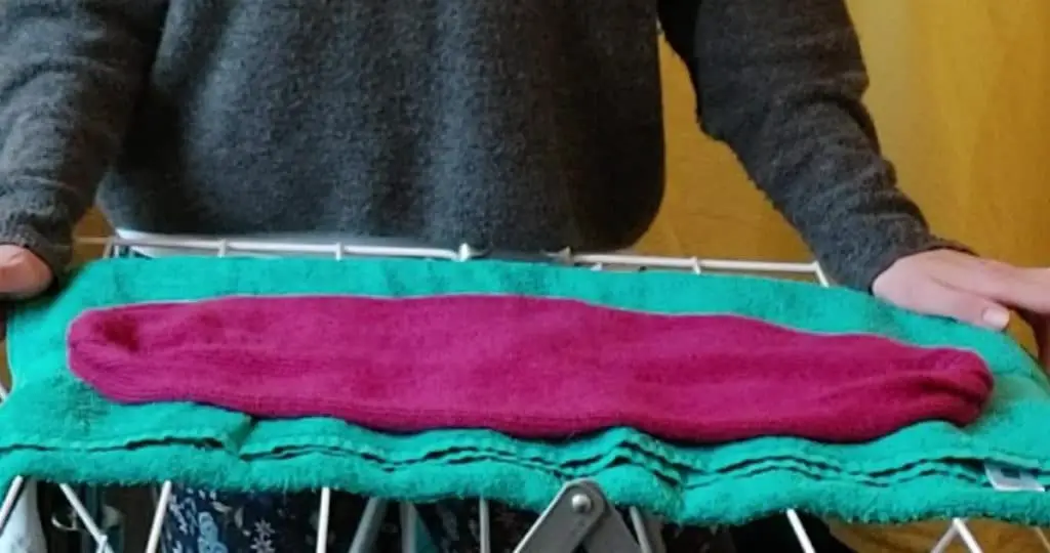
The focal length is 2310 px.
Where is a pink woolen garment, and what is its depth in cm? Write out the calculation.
Position in the image: (522, 371)
Endpoints: (69, 339), (988, 389)
Size in pixels = sqrt((988 - 69)**2 + (389 - 339)**2) = 920 px
Actual size ~ 57.0 cm
Depth = focal length * actual size / size in pixels = 2310 * 57.0 / 920 = 143.1 cm
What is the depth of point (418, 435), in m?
1.355
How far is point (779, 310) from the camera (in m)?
1.623
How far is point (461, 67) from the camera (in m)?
1.835
